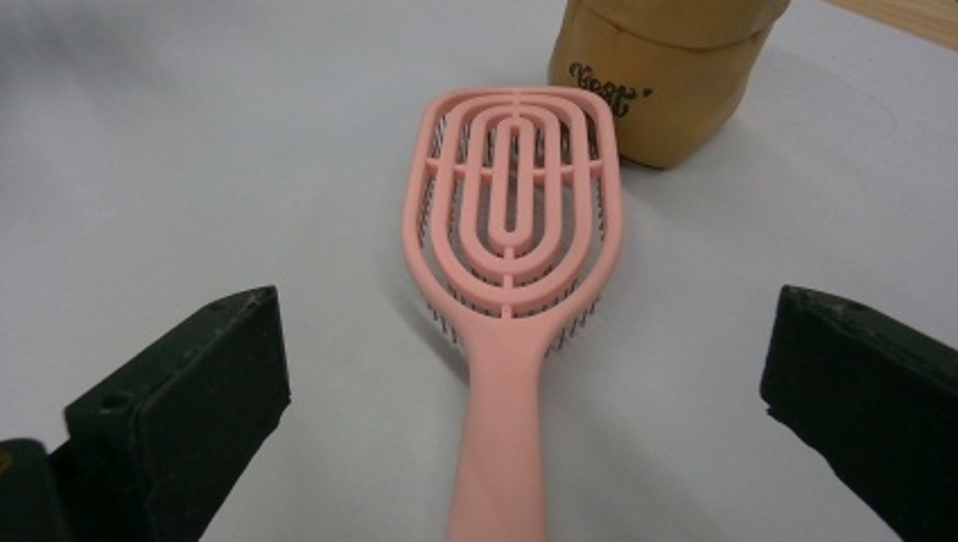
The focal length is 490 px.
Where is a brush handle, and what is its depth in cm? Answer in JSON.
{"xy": [498, 513], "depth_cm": 11.8}
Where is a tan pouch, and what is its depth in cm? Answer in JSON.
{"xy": [660, 53], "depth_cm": 17.2}
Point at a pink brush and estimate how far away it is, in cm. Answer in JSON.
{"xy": [514, 206], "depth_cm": 17.4}
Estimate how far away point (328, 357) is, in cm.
17.4
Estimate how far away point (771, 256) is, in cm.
18.7
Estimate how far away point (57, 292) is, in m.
0.198
